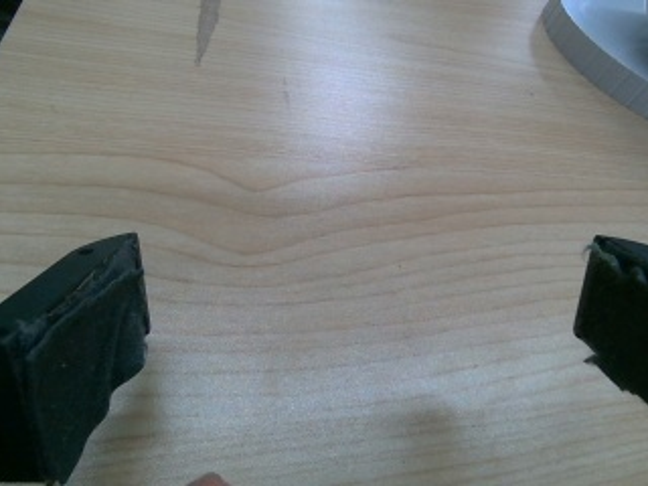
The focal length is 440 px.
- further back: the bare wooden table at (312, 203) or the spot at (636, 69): the spot at (636, 69)
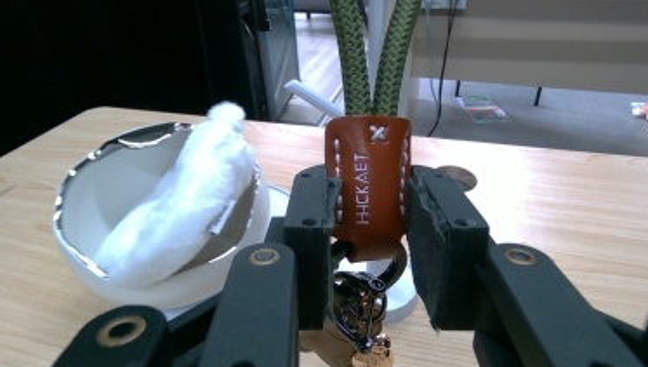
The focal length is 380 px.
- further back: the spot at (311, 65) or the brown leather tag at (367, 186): the spot at (311, 65)
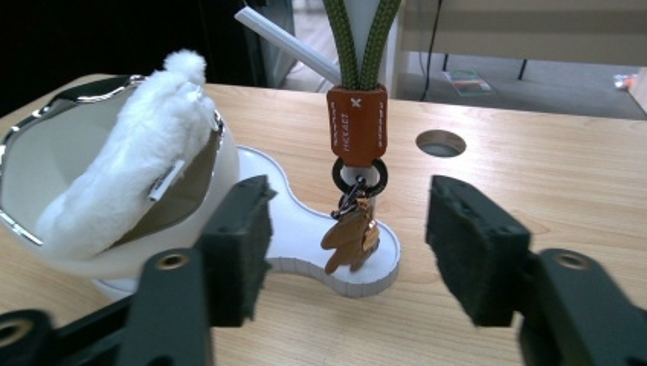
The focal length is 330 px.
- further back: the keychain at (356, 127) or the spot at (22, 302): the spot at (22, 302)
